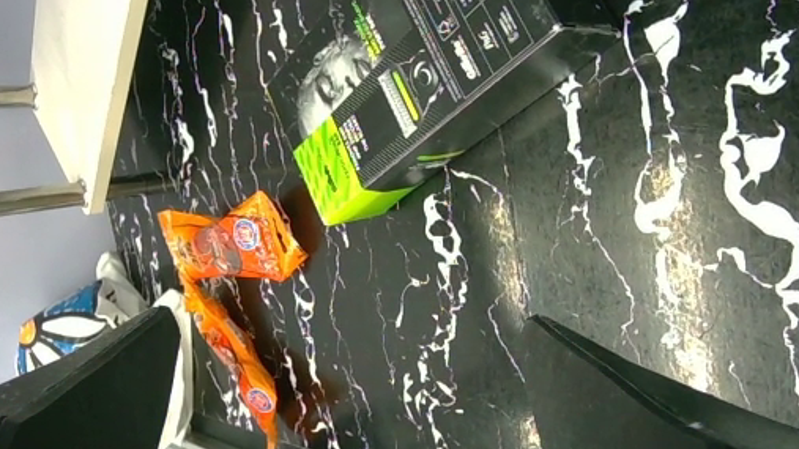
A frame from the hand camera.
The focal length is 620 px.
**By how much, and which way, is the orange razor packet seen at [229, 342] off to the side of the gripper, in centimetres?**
Seen from the wrist camera, the orange razor packet seen at [229, 342] is offset from the fingertips by 10.6 centimeters to the left.

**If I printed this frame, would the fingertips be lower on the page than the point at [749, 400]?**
No.

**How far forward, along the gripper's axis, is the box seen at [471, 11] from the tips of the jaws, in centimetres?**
Ignoring sideways offset, the box is ahead of the fingertips along the approach axis by 16.9 centimeters.

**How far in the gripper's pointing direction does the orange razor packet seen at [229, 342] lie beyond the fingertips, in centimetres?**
Measured along the approach axis, the fingertips are short of the orange razor packet seen at [229, 342] by 21.2 centimeters.

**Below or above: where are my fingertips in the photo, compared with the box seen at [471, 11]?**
The fingertips appear below the box seen at [471, 11] in the photo.

